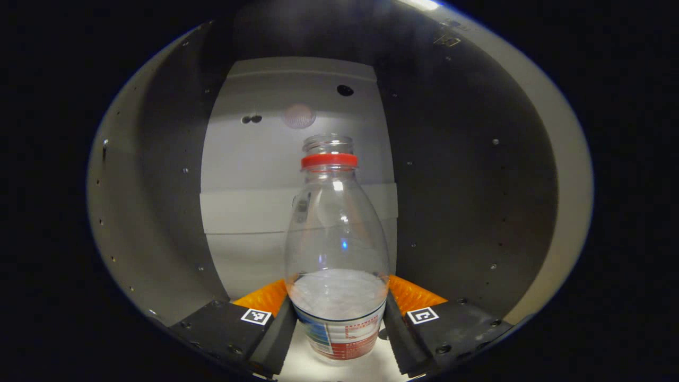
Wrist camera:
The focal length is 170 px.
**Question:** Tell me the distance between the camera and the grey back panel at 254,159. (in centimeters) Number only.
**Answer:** 24.6

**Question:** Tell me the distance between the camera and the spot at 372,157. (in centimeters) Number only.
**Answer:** 30.3

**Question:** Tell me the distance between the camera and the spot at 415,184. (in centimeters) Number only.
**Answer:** 25.7

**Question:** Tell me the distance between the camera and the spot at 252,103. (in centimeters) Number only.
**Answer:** 24.5

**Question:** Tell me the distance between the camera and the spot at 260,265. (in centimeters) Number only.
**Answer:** 23.8

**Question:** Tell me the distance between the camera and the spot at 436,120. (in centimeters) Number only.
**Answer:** 19.2

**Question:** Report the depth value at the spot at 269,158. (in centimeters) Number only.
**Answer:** 25.4

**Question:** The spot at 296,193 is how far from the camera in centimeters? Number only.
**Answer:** 25.6

